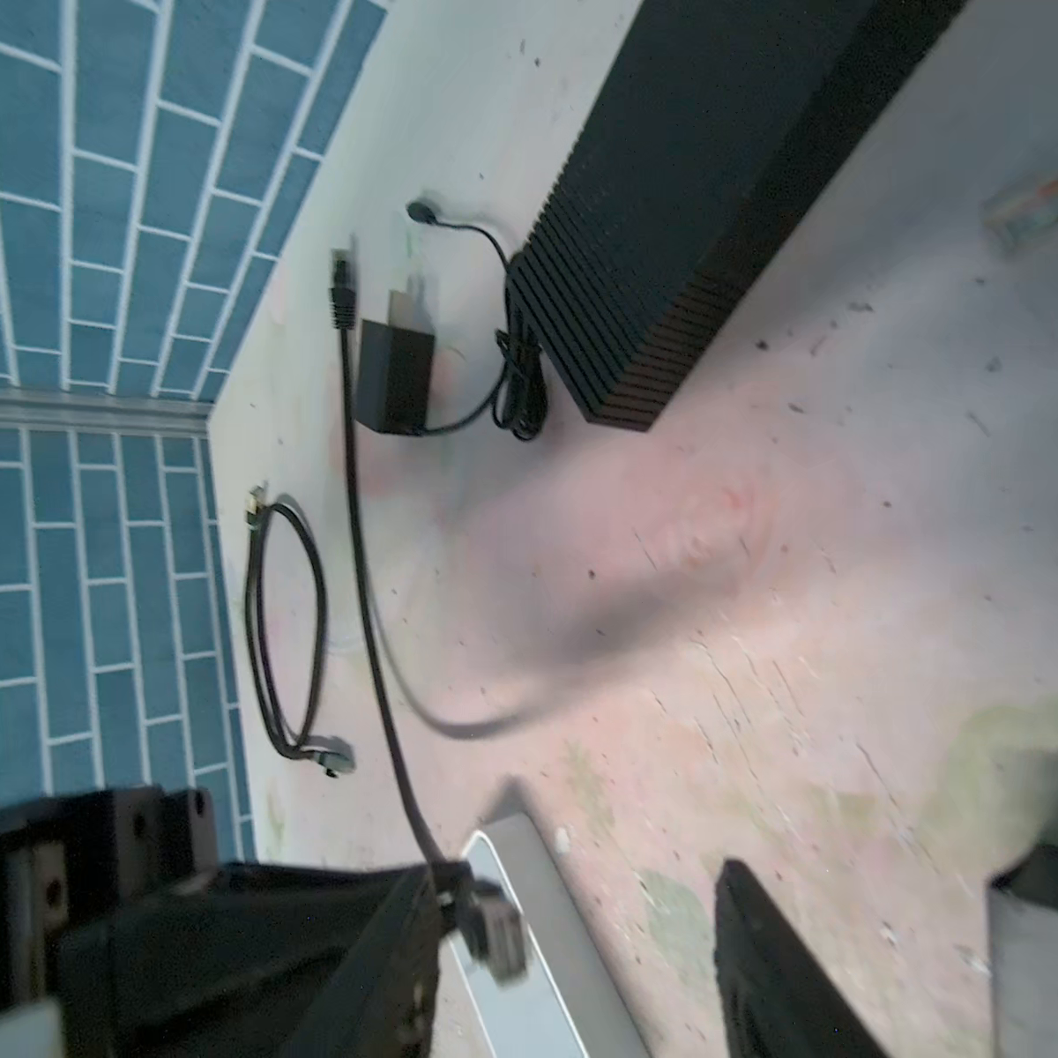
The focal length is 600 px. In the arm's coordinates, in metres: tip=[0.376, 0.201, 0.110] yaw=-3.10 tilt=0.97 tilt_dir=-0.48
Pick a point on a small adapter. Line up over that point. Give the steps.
Small adapter: pixel (398, 350)
Spot straight below the gripper: (850, 748)
Gap right in the image ≈ -0.211 m
Gap up in the image ≈ 0.135 m
Image right, in the arm's axes = (cos(yaw), sin(yaw)) = (cos(-3.10), sin(-3.10)) = (-0.999, -0.042)
Image up, in the arm's axes = (-sin(yaw), cos(yaw)) = (0.042, -0.999)
Move = gap right × image right + gap up × image up = -0.211 × (-0.999, -0.042) + 0.135 × (0.042, -0.999) = (0.216, -0.126) m
New position = tip + move = (0.376, 0.201) + (0.216, -0.126) = (0.592, 0.075) m
Distance to move = √(0.216² + (-0.126)²) = 0.250 m
Lined up to begin with (within 0.02 m)? 0.250 ≥ 0.02, so no
